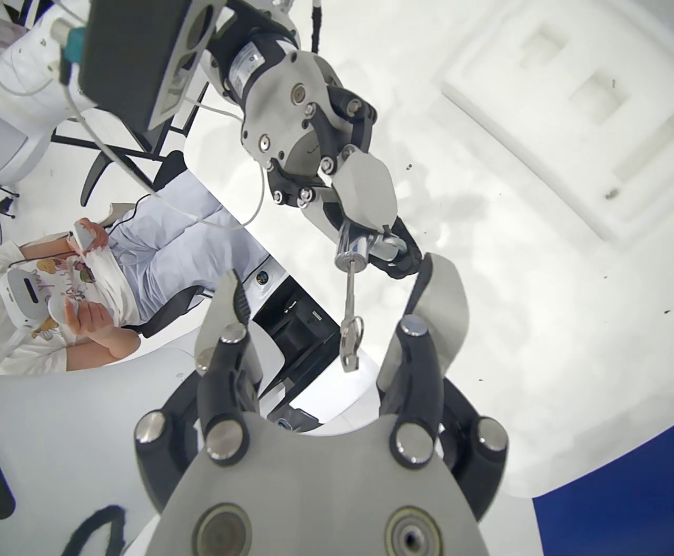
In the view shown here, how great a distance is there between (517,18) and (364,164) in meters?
0.355

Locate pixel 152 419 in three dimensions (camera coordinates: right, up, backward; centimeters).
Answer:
(-5.4, -4.6, -7.3)

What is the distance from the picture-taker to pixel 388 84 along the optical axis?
38.4 centimetres

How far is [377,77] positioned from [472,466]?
0.486 meters

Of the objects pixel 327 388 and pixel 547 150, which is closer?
pixel 547 150

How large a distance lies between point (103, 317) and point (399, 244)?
86.1cm

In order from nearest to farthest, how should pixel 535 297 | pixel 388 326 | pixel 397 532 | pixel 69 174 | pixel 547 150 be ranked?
pixel 397 532 < pixel 547 150 < pixel 535 297 < pixel 388 326 < pixel 69 174

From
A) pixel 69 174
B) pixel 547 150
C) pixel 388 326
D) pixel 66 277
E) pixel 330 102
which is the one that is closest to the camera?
pixel 330 102

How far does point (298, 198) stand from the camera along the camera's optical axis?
17.2 cm

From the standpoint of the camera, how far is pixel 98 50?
0.086m

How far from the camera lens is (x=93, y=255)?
703 mm

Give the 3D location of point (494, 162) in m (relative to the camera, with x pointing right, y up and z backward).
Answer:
(0.235, 0.150, -0.343)

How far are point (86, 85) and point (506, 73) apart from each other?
418 millimetres

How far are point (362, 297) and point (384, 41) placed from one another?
0.423 m

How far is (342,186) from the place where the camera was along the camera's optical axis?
0.136m

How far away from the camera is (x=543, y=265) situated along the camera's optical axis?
336 mm

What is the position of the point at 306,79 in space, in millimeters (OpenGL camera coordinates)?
(-14, 114, -146)

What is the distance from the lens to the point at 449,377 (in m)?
0.415

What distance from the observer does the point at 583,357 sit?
0.329 metres

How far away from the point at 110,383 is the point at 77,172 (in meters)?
2.786

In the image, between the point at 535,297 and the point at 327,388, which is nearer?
the point at 535,297

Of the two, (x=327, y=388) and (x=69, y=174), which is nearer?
(x=327, y=388)

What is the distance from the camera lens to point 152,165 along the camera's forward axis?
0.928m
